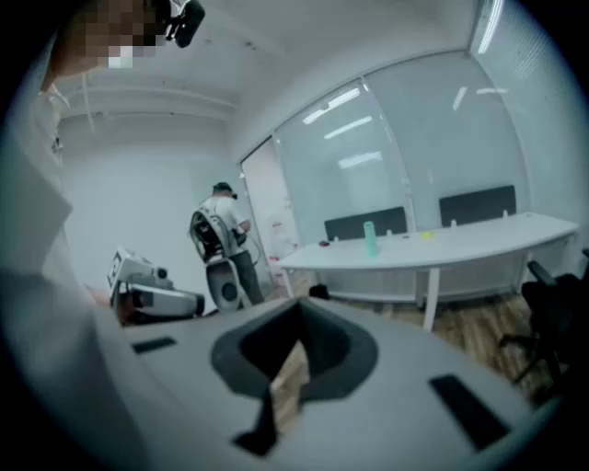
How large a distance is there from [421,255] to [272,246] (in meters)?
2.459

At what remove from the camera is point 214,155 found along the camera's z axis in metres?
2.219

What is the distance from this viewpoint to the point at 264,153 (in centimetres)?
208.7

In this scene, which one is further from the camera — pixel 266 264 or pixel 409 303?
pixel 266 264

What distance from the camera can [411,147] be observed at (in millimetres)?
858

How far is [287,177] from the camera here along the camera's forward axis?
1.726 meters

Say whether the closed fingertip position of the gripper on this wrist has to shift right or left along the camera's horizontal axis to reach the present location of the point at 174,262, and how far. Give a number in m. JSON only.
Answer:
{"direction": "left", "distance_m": 1.576}

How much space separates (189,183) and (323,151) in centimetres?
187.8

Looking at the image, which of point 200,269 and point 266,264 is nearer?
point 200,269

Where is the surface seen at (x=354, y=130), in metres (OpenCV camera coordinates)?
(0.560, -0.990, 1.109)

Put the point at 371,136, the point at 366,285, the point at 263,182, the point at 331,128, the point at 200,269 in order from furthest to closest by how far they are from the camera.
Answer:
the point at 263,182
the point at 200,269
the point at 366,285
the point at 331,128
the point at 371,136

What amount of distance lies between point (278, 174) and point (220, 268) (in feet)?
5.422

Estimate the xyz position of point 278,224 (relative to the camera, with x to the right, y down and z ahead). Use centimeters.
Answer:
(-33.8, -14.9, 250.6)

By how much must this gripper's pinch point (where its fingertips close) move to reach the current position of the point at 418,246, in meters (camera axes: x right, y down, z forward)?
(0.809, 0.039, 0.636)

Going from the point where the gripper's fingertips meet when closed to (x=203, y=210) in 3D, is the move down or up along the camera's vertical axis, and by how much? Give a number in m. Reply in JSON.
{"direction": "up", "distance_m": 0.236}

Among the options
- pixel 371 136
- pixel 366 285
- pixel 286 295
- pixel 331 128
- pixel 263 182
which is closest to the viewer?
pixel 371 136

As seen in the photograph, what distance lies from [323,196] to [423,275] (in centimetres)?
127.8

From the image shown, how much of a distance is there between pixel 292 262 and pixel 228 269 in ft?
1.791

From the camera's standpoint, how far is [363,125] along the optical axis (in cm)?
104.9

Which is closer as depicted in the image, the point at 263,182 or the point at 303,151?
the point at 303,151

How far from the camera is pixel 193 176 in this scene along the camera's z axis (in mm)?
1708

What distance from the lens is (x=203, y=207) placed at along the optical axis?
3.449 ft

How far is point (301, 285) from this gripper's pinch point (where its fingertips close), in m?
2.314

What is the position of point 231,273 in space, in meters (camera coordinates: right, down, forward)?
(-0.550, 0.350, 1.076)

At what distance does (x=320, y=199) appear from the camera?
151.0 centimetres

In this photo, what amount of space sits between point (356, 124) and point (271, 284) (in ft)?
8.710

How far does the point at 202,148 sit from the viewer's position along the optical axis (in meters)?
2.044
